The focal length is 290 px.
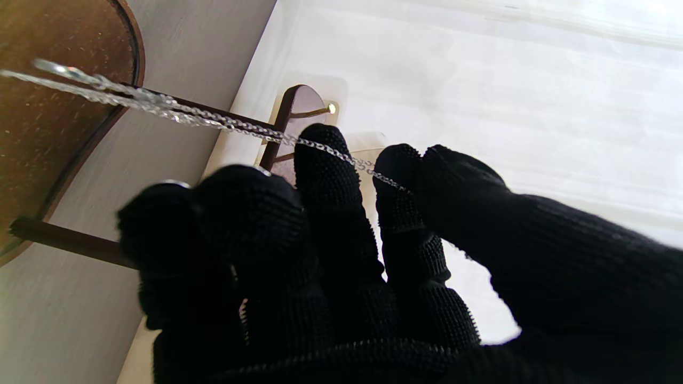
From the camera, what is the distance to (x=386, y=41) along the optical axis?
0.540 metres

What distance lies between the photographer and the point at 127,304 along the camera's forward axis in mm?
374

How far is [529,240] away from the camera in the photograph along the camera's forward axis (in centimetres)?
6.2

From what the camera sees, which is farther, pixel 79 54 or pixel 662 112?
pixel 662 112

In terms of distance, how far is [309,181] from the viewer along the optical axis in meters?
0.099

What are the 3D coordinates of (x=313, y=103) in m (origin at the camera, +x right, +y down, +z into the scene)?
(-0.035, -0.088, 0.295)

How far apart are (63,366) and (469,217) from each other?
1.419ft

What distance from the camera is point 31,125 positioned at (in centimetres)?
20.4

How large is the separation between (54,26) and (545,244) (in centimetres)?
31.3

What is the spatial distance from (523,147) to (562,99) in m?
0.122

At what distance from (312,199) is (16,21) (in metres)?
0.240

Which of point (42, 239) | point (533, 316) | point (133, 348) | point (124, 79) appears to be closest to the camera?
point (533, 316)

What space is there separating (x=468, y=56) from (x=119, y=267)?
62.4cm

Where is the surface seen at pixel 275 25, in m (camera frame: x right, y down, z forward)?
(-0.137, -0.309, 0.548)

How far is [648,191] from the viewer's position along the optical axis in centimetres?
46.6

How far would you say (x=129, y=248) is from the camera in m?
0.066

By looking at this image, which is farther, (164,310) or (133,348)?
(133,348)

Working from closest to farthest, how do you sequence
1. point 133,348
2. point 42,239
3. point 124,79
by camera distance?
point 42,239, point 124,79, point 133,348

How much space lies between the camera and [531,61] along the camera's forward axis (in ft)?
1.731

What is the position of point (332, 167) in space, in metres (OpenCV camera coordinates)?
(-0.006, -0.008, 0.101)

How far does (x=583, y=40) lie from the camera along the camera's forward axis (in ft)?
1.775

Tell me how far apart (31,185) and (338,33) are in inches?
19.29
